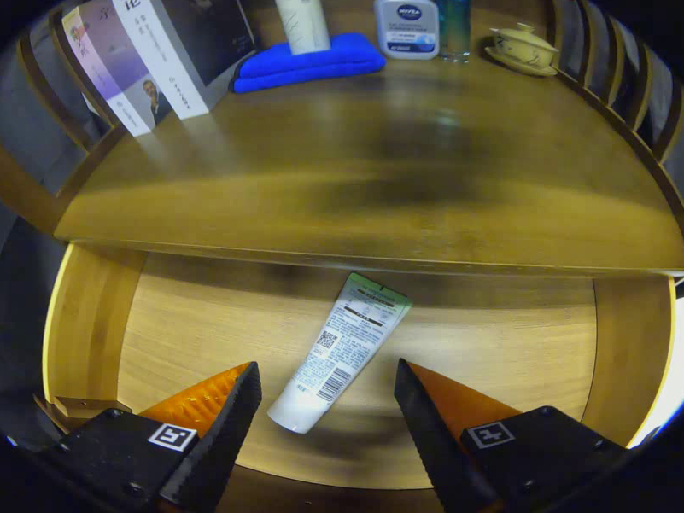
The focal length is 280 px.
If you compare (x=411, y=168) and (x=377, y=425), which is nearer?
(x=411, y=168)

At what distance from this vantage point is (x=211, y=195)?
0.14 meters

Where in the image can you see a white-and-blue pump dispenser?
[406, 20]

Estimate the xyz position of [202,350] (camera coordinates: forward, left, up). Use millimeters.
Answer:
(221, 127, -99)

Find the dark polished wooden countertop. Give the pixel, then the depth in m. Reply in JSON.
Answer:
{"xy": [377, 187], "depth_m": 0.130}

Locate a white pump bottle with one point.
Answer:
(300, 8)

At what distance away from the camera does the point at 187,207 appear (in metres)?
0.14

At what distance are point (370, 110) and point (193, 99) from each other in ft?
0.49

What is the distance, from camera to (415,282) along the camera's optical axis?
228 millimetres

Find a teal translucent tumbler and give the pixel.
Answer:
(453,16)

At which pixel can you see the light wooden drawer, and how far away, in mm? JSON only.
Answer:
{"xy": [513, 341], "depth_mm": 193}

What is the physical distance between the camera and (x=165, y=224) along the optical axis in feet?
0.45

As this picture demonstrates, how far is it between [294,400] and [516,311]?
0.656ft

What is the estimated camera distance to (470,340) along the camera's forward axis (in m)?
0.20

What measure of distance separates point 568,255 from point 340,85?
0.21 meters

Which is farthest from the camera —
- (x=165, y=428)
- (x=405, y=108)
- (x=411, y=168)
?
(x=405, y=108)

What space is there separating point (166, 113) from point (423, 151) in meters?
0.26

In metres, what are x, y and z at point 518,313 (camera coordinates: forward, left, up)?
(0.203, -0.153, -0.056)

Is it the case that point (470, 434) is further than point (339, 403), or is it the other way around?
point (339, 403)

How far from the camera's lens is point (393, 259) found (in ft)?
0.37

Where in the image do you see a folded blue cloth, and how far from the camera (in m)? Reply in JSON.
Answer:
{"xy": [308, 63], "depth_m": 0.182}

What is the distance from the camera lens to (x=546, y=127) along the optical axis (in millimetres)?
144

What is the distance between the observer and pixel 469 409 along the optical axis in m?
0.08
